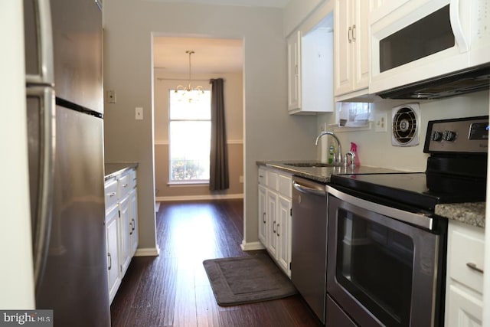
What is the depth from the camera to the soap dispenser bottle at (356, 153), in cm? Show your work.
Edge pixels: (352, 141), (356, 166)
True size across the line of sight: about 19.5 cm
Size in the image = sqrt((356 - 352)^2 + (166 - 141)^2) = 25 px
Focal length: about 310 px
Depth = focal length * true size / size in the image = 310 * 19.5 / 25 = 241.8 cm
